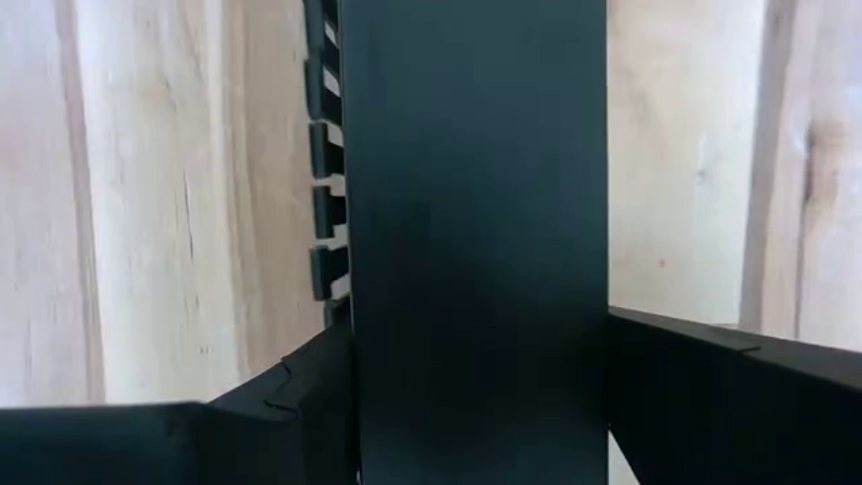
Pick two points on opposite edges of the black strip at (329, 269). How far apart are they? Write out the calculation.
Actual size ≈ 1.7 cm
Edges: (329, 249), (329, 298)
Apparent size = 298 − 249 = 49 px
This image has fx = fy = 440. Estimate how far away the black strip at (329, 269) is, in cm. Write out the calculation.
Depth = focal length × actual size / apparent size = 440 × 1.7 / 49 = 15.3 cm
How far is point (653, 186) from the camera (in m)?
0.143
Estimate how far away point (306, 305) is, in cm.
15.3
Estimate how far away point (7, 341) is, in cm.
15.9
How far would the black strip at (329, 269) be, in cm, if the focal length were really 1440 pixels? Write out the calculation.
Depth = focal length × actual size / apparent size = 1440 × 1.7 / 49 = 50.0 cm
